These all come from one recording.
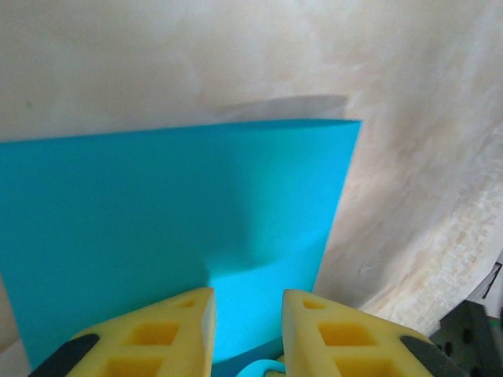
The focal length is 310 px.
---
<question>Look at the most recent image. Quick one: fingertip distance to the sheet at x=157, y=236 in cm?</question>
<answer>Around 3.7 cm, I'd say.</answer>
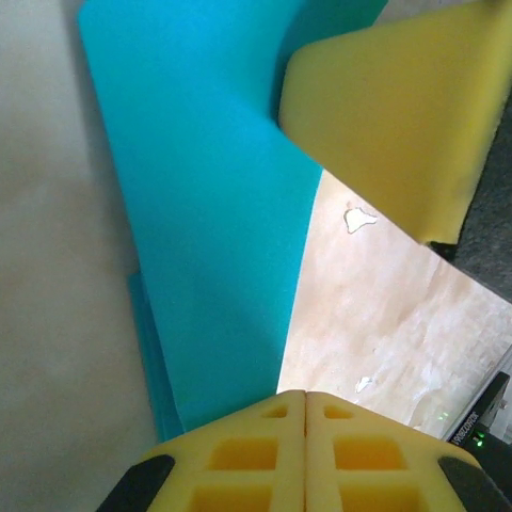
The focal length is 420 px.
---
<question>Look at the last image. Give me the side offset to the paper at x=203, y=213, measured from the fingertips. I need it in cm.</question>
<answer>1.8 cm to the left or so.</answer>
